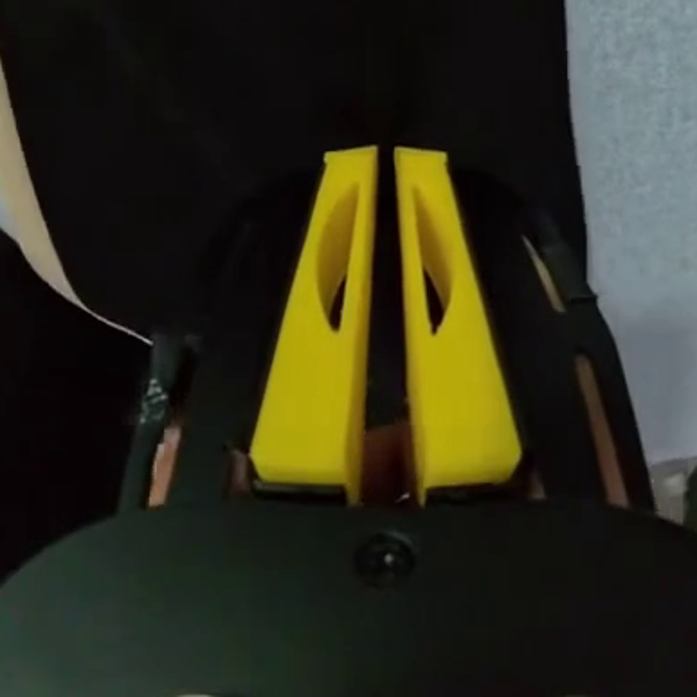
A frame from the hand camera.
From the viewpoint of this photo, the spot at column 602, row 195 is 12.0 centimeters away.
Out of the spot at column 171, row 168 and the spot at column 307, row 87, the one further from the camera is the spot at column 171, row 168.
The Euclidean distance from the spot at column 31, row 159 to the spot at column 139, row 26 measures 6.2 centimeters.
